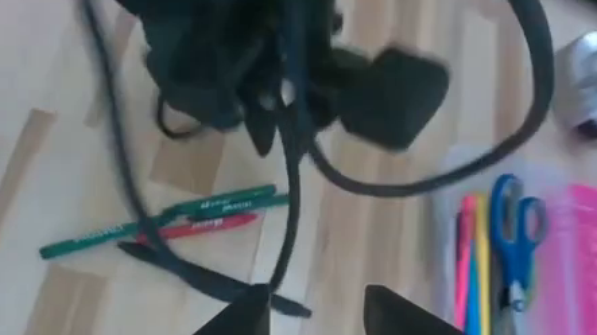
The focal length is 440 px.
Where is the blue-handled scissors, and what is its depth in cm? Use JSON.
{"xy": [516, 211], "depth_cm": 39.2}
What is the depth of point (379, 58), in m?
0.220
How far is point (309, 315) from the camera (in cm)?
32.6
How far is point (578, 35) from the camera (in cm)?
54.0
